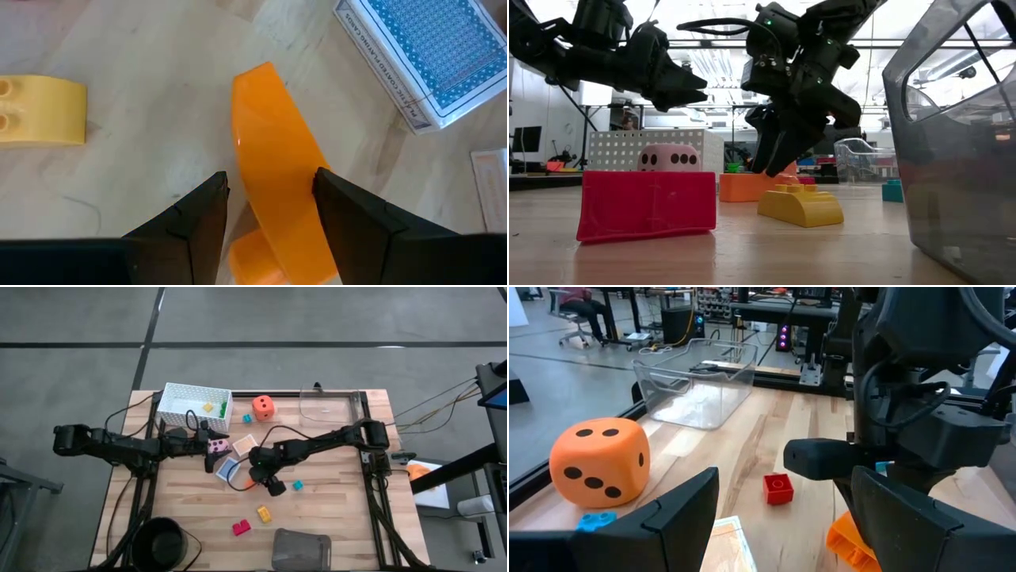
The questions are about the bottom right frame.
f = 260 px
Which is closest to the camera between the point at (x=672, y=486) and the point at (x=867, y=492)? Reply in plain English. The point at (x=672, y=486) and the point at (x=867, y=492) differ in depth, and the closer of them is the point at (x=867, y=492).
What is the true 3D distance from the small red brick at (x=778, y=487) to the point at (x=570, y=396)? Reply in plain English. The actual distance between the small red brick at (x=778, y=487) and the point at (x=570, y=396) is close to 280.9cm.
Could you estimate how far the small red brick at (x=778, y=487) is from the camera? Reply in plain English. The small red brick at (x=778, y=487) appears at a camera distance of 31.1cm.
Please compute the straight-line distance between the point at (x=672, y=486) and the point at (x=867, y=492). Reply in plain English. The real-world distance between the point at (x=672, y=486) and the point at (x=867, y=492) is approximately 29.0cm.
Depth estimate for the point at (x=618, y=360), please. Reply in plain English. From the lens, the point at (x=618, y=360) is about 336.8cm away.
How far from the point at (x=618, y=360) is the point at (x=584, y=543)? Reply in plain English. A straight line from the point at (x=584, y=543) to the point at (x=618, y=360) would be 396.2cm long.
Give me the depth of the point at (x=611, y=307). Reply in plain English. The camera is separated from the point at (x=611, y=307) by 361.2cm.
